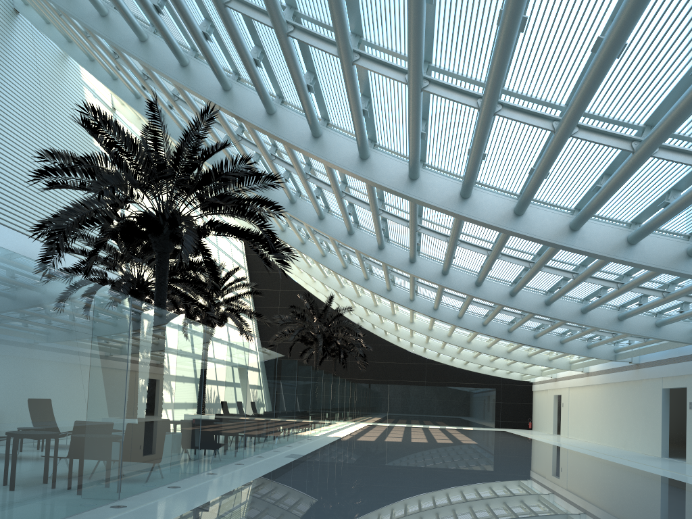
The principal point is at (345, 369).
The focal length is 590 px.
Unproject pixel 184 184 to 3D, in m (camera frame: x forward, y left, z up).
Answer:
(10.01, 2.74, 3.13)

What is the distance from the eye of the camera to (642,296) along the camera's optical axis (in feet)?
46.8

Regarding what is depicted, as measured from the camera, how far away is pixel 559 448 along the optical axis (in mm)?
22418

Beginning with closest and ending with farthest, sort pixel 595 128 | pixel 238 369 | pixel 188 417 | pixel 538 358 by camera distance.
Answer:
1. pixel 595 128
2. pixel 188 417
3. pixel 238 369
4. pixel 538 358

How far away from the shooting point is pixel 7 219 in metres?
15.9

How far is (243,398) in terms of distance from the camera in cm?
1306

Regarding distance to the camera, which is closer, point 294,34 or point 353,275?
point 294,34

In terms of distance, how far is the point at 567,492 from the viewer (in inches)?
411

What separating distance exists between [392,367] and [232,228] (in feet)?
99.6

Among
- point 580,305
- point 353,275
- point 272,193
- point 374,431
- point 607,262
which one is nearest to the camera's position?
point 607,262

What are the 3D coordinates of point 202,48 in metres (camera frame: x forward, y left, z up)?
(9.47, 2.31, 5.15)

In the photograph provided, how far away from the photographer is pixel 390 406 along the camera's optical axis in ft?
130

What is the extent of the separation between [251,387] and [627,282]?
8533 millimetres

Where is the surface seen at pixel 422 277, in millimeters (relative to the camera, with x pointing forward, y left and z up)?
(16265, -2099, 2532)

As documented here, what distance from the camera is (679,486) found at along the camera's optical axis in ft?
39.5

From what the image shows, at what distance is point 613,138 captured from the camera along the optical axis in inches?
279

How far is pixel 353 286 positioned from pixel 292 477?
642 inches

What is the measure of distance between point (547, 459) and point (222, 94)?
12791 mm

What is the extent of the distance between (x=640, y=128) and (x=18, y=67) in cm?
1822

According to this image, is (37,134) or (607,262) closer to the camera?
(607,262)

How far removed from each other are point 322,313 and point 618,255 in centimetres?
2036

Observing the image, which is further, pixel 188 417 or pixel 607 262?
pixel 607 262

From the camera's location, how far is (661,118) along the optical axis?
22.3 ft
